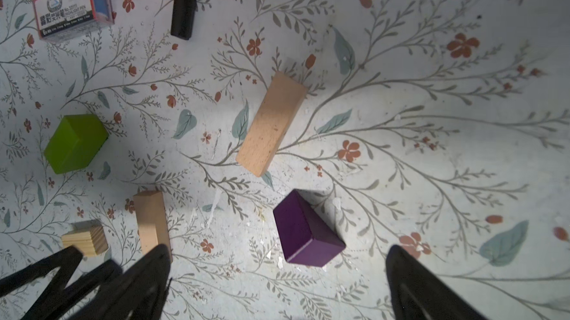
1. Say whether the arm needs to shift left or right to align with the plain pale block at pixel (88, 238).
left
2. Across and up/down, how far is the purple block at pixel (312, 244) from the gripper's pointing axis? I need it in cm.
2.5 cm right / 4.4 cm down
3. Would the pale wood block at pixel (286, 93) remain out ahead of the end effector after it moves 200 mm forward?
nope
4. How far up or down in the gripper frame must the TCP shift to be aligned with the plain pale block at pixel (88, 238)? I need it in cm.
13.2 cm down
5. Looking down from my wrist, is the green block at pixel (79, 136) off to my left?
yep
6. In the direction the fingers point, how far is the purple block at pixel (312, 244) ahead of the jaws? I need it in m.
0.039 m
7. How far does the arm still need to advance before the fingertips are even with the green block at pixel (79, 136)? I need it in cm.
13.3 cm
